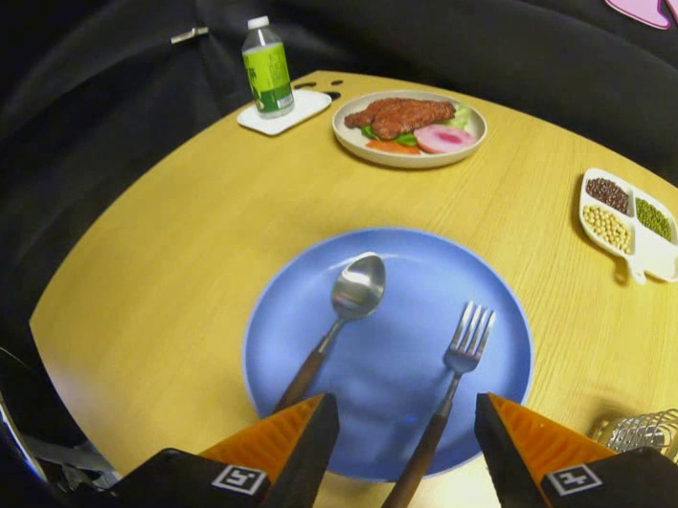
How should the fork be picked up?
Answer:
Grip it by its dark handle.
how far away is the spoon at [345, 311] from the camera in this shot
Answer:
~230 mm.
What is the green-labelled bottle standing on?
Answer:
The bottle is standing on a small white tray.
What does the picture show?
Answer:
A gripper reaches over a wooden table set with a blue plate holding a spoon and fork, with a dish of food, a bottle and a divided tray of beans around it.
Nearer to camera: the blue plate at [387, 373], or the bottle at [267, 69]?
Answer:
The blue plate.
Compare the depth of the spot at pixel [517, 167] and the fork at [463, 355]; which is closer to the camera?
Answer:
The fork at [463, 355].
